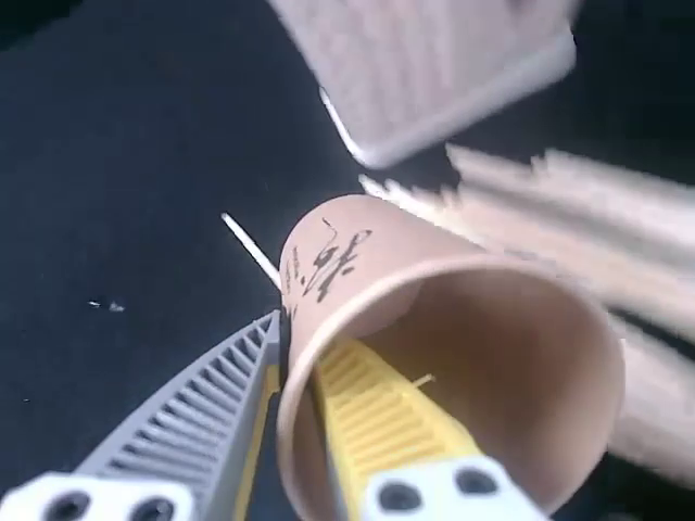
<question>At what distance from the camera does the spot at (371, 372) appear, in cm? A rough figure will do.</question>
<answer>Around 11 cm.</answer>
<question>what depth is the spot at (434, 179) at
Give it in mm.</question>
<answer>307 mm.</answer>
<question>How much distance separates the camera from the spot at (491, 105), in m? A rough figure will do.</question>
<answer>The spot at (491, 105) sits about 0.31 m away.</answer>
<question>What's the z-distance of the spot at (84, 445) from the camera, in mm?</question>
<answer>Maybe 323 mm.</answer>
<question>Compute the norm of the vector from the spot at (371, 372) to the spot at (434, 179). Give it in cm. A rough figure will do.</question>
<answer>Roughly 22 cm.</answer>
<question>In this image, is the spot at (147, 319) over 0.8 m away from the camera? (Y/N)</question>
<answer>N.</answer>
